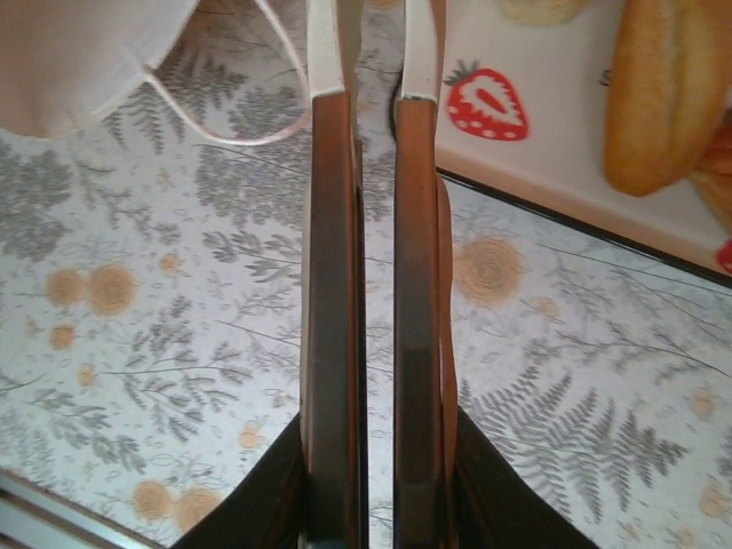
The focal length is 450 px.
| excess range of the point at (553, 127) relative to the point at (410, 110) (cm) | 20.4 |
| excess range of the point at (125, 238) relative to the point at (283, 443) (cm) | 25.9 |
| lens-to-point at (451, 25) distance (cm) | 30.6 |
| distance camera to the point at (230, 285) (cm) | 32.3 |
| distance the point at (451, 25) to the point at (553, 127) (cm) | 10.0 |
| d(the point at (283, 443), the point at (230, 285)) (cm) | 25.8 |
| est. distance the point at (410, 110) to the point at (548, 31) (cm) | 27.3 |
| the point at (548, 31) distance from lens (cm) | 29.6 |
